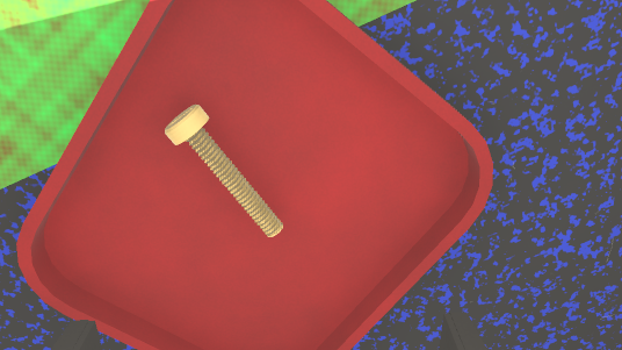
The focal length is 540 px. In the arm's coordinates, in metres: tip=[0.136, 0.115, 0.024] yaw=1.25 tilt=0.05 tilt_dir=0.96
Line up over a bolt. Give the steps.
Bolt: pixel (221, 165)
Where the gripper would land: (271, 237)
Error right in the image: about -0.016 m
Error up in the image: about 0.035 m
Image right, in the arm's axes = (cos(yaw), sin(yaw)) = (cos(1.25), sin(1.25)) = (0.315, 0.949)
Image up, in the arm's axes = (-sin(yaw), cos(yaw)) = (-0.949, 0.315)
Move = error right * image right + error up * image up = -0.016 * (0.315, 0.949) + 0.035 * (-0.949, 0.315) = (-0.038, -0.004) m
Goal = tip + move = (0.136, 0.115) + (-0.038, -0.004) = (0.098, 0.111) m
Distance to move = sqrt((-0.038)^2 + (-0.004)^2) = 0.038 m
Lined up before the move (within 0.02 m)? 0.038 >= 0.02, so no
